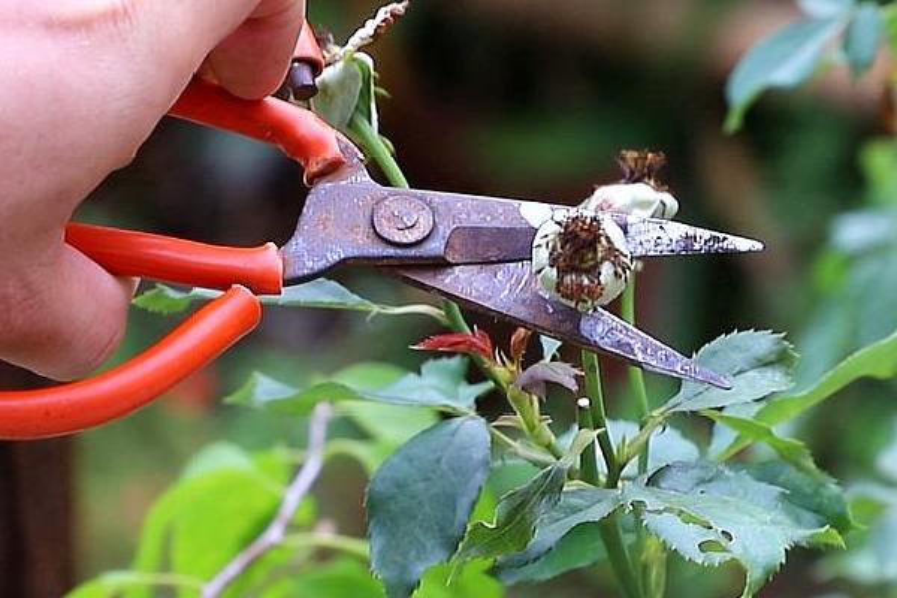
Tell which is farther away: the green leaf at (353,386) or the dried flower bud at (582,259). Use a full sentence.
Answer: Ranking the green leaf at (353,386) and the dried flower bud at (582,259) by depth, the farther comes out as the green leaf.
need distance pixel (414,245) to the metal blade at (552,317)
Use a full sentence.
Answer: A straight line from pixel (414,245) to the metal blade at (552,317) would be 1.3 inches long.
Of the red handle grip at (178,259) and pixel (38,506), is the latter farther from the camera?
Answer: Yes
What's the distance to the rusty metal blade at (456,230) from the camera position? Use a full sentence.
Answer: As far as I can tell, the rusty metal blade at (456,230) is 18.2 inches from the camera.
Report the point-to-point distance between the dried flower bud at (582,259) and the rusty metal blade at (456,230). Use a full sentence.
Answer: The direct distance between the dried flower bud at (582,259) and the rusty metal blade at (456,230) works out to 1.6 inches.
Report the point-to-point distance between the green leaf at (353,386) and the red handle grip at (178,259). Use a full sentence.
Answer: distance from the green leaf at (353,386) to the red handle grip at (178,259) is roughly 4.1 inches
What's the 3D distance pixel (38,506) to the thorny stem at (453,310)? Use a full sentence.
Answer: In the real scene, pixel (38,506) and the thorny stem at (453,310) are separated by 9.6 inches, point to point.
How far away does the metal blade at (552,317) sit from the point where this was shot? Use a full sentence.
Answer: The metal blade at (552,317) lies at roughly 17.5 inches from the camera.
